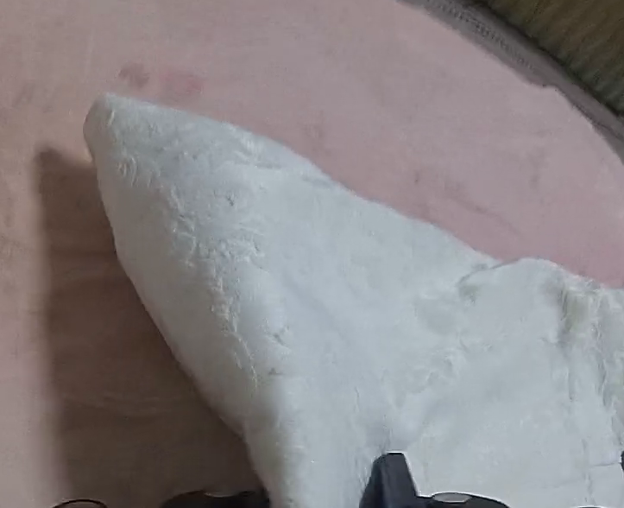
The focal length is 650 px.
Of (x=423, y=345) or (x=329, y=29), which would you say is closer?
(x=423, y=345)

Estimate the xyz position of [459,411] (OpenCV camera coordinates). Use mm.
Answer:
(43, 46, 182)

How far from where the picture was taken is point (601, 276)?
0.471 meters

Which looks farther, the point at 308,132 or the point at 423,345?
the point at 308,132

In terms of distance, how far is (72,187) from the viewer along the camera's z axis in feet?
0.636

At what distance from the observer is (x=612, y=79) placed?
5.582 feet

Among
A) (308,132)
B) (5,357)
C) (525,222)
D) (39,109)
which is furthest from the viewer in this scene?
(525,222)

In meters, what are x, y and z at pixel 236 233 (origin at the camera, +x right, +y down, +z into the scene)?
(-0.018, -0.005, 0.151)

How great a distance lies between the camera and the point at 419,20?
0.679 meters

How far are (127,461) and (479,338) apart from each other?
0.119 meters

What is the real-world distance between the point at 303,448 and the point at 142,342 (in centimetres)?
6.9

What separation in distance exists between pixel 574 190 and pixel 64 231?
528 millimetres

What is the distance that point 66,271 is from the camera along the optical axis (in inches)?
6.69

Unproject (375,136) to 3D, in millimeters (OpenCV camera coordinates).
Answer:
(38, -70, 381)

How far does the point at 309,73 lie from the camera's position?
38.6 cm

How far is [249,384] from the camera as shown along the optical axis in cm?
13.1

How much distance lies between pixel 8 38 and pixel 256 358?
179mm

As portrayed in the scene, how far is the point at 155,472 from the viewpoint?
14.5cm

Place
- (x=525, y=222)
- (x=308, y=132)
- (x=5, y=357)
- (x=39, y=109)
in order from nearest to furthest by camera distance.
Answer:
(x=5, y=357) < (x=39, y=109) < (x=308, y=132) < (x=525, y=222)

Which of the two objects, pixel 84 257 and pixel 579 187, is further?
pixel 579 187

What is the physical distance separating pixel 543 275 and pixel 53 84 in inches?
8.16

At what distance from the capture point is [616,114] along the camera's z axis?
1.797 metres

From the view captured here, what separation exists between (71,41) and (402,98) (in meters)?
0.269
